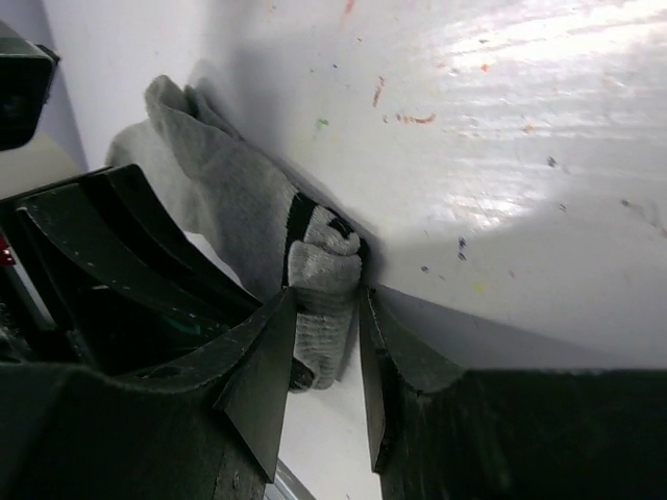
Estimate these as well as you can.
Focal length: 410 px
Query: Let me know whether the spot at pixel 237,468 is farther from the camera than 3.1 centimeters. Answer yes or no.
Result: Yes.
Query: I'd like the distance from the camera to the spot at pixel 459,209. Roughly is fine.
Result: About 11 centimeters.
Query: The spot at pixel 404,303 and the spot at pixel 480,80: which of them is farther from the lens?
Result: The spot at pixel 404,303.
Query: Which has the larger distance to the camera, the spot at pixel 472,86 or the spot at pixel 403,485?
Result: The spot at pixel 472,86.
